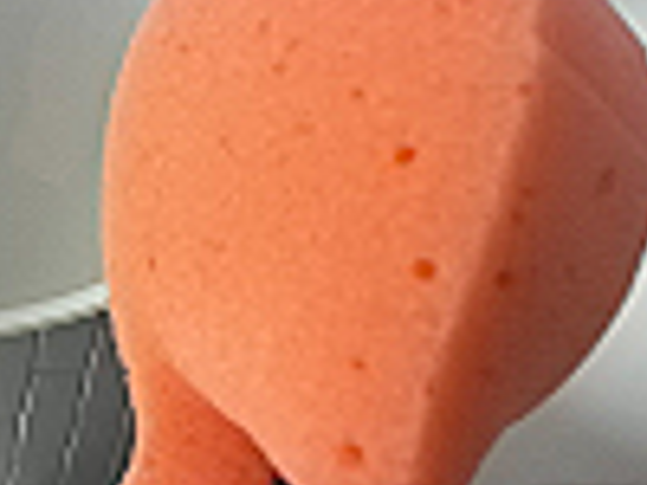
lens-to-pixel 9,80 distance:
34.0 centimeters
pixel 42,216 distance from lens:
36.5 centimeters
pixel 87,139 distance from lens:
36.6 centimeters
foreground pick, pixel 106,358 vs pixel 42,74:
Pixel 42,74
